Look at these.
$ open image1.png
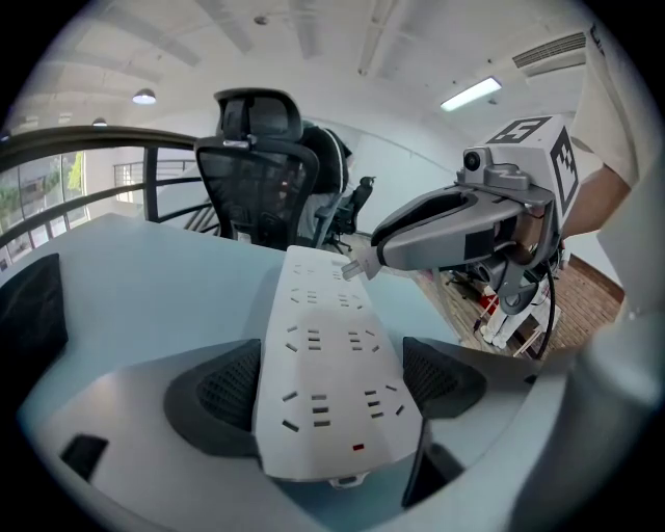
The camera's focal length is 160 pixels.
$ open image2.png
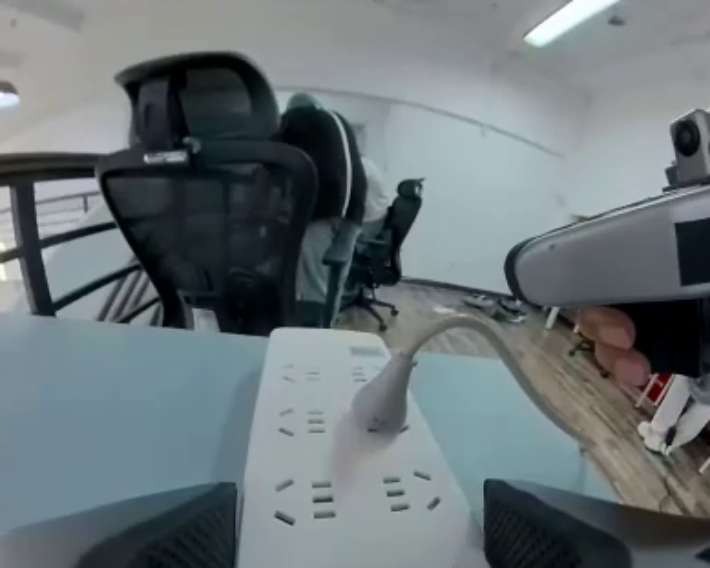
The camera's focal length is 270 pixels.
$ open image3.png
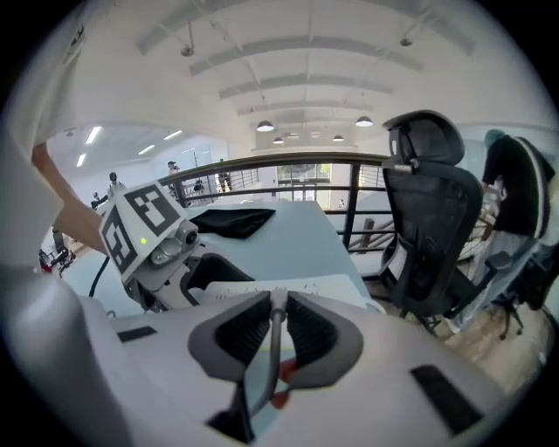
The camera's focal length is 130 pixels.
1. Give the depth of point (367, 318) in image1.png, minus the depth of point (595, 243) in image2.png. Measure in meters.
0.059 m
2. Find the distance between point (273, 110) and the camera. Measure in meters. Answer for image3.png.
4.195 m
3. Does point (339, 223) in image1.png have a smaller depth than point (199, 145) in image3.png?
yes
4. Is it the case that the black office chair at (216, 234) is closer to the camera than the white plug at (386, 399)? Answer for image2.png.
no
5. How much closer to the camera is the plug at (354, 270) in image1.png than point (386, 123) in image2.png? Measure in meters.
3.017 m
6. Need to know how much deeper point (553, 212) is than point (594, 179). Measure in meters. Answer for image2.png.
0.554 m
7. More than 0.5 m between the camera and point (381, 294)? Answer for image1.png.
no
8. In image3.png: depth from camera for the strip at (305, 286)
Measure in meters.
0.173 m
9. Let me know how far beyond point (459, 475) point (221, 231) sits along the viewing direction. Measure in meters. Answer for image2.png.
0.446 m
